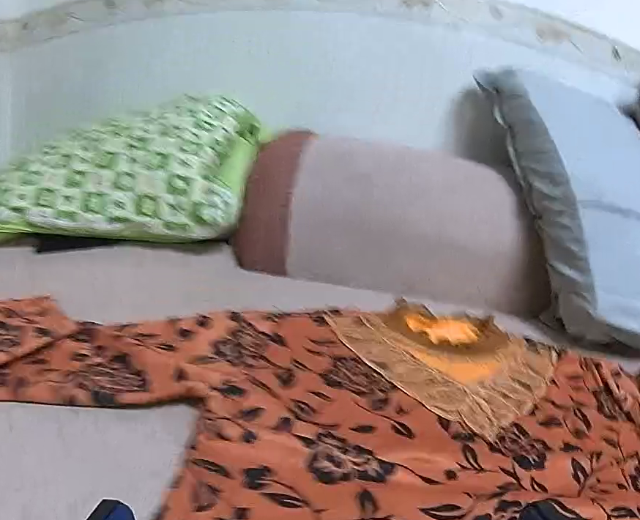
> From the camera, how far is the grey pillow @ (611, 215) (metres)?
Somewhere near 0.60 metres.
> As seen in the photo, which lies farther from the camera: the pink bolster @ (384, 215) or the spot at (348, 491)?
My answer is the pink bolster @ (384, 215).
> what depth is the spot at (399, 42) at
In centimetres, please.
88 centimetres.
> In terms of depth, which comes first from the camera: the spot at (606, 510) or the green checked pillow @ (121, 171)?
The spot at (606, 510), it seems.
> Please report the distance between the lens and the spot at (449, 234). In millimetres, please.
I'd estimate 706 millimetres.
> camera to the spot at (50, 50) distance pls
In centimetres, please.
Its depth is about 89 centimetres.
